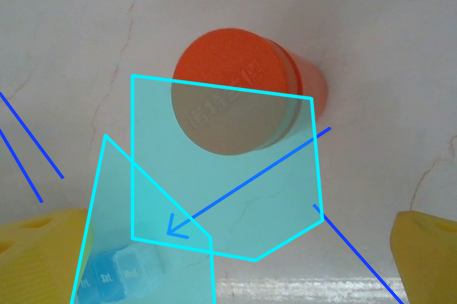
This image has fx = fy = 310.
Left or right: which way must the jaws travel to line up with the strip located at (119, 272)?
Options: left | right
left

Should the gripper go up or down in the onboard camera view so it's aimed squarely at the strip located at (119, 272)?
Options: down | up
down

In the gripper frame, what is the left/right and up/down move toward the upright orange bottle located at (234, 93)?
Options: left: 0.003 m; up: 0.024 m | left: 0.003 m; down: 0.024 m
left: 0.003 m; up: 0.024 m

